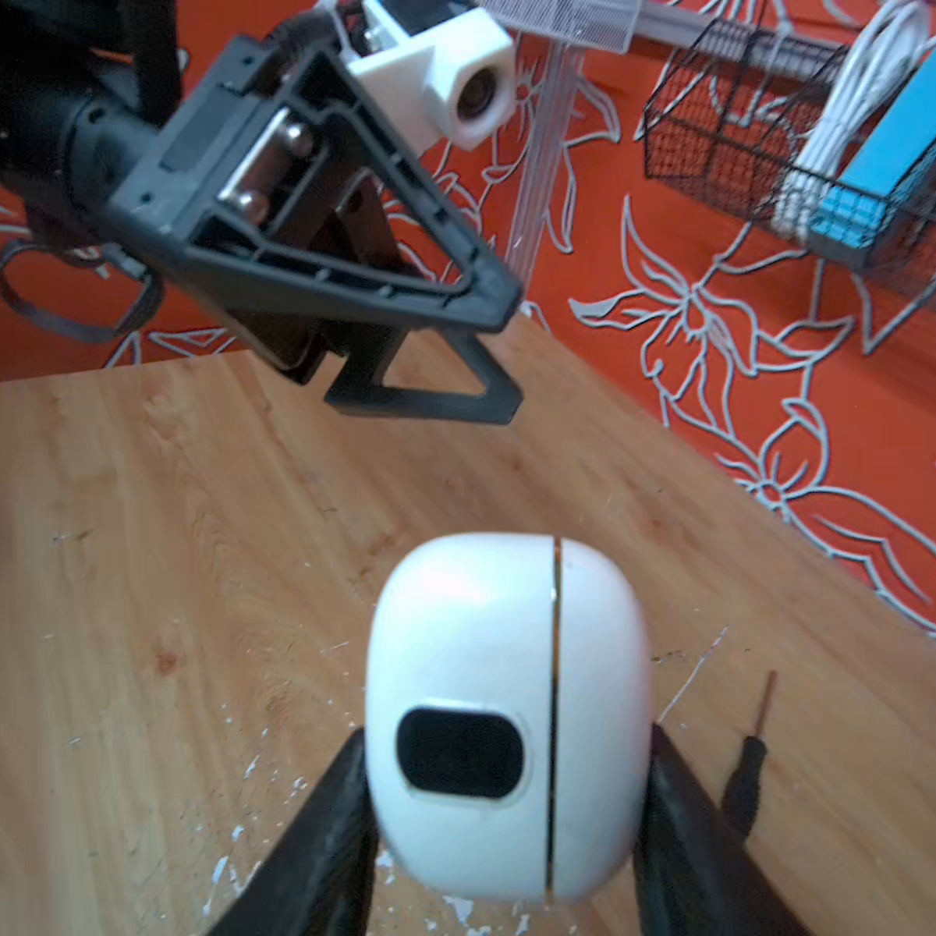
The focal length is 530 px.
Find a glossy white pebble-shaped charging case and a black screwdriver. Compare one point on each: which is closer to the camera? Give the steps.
Glossy white pebble-shaped charging case: at (510, 707), depth ~ 7.3 cm
Black screwdriver: at (739, 801), depth ~ 34.6 cm
Compare the depths: 7.3 < 34.6
Answer: glossy white pebble-shaped charging case
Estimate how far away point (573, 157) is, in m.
0.769
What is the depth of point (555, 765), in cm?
7.3
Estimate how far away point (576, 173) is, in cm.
77.2
